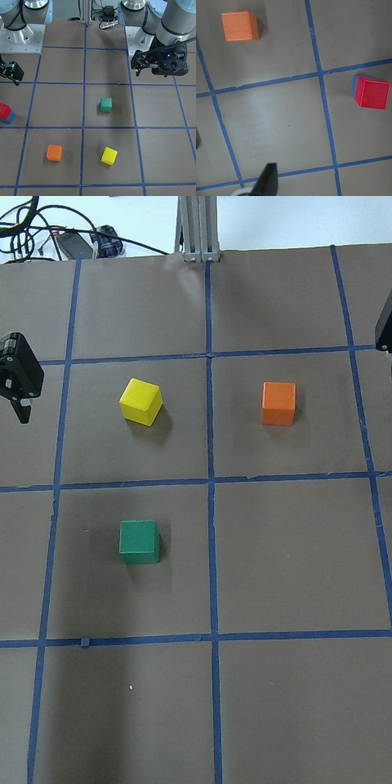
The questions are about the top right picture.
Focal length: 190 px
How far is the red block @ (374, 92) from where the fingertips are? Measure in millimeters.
203 millimeters
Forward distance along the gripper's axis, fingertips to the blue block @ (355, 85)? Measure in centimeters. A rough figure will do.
25 centimeters
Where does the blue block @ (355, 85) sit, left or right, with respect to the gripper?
right
